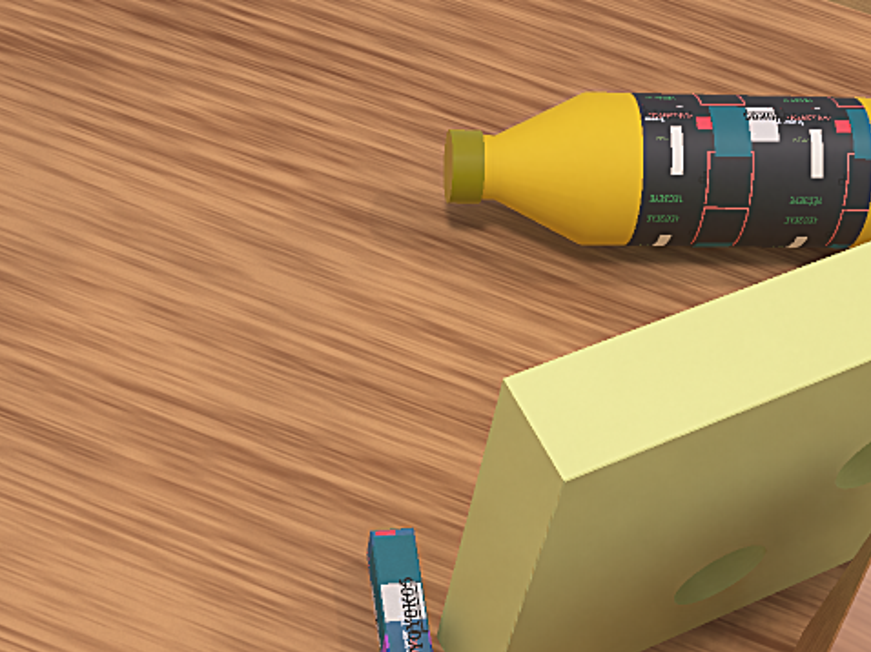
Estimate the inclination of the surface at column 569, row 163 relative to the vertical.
48 degrees
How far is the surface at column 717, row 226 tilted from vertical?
4 degrees
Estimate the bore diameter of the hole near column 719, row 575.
3.7 centimetres
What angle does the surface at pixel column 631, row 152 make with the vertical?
64 degrees
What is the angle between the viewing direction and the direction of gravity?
35 degrees
